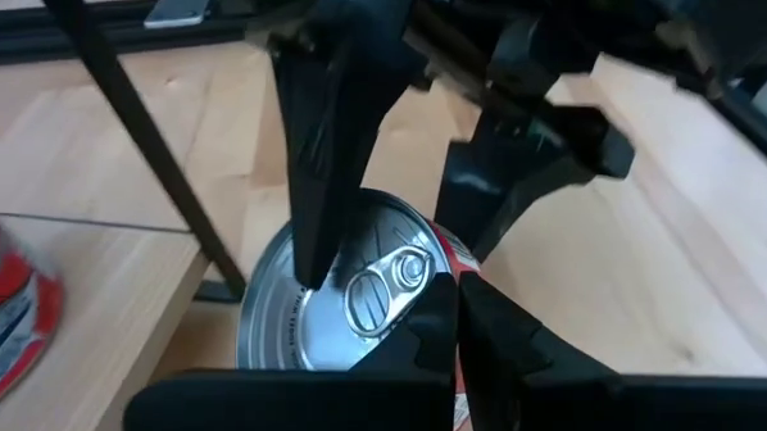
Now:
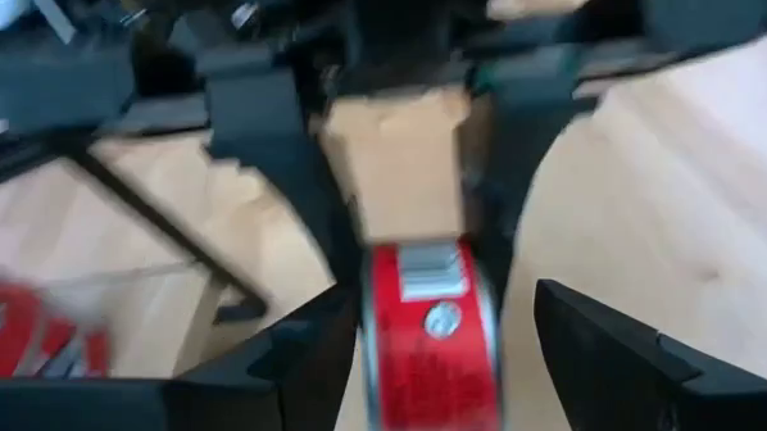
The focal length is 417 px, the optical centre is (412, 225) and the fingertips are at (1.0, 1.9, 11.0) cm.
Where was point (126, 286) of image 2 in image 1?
[92, 231]
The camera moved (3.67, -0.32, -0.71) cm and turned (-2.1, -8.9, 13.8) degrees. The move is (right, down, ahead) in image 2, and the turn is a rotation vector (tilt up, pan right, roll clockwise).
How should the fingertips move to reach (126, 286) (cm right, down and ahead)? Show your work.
Same point in image 1: (92, 231)
Lens distortion: small
Without the rotation = (92, 231) rotated by (2.1, 8.9, -13.8) degrees = (192, 277)
Disparity in x = 192 − 126 = 66 px
Pixels from centre = 192 − 412 = -220 px
Depth = (focal length × move right − pixels from centre × move ahead) / disparity = (417 × 3.67 − (-220) × (-0.71)) / 66 = (1530.39 − 156.2) / 66 = 1374.19 / 66 = 20.8 cm
Right of the camera ≈ -14.5 cm
Down from the camera ≈ 3.1 cm
From the fingertips = (right, down, depth) − fingertips = (-14.5, 3.1, 20.8) − (1.0, 1.9, 11.0) = (-15.5, 1.2, 9.8) cm
Would the fingertips close on that exact spot? no
